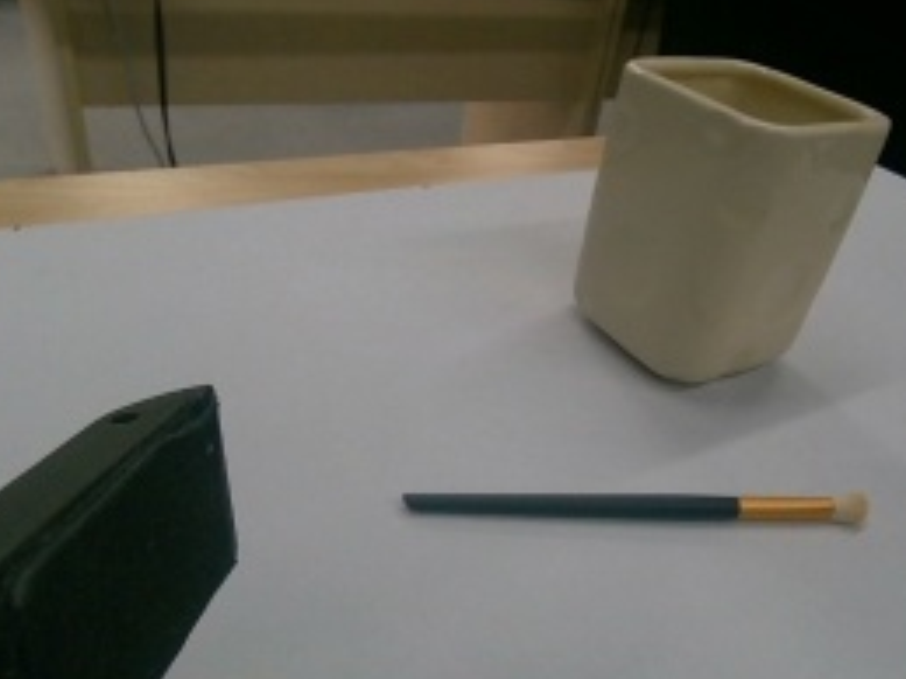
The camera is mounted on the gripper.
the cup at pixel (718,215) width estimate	3.8 inches.
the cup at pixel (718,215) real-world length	5.3 inches.
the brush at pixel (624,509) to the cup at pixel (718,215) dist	4.2 inches.
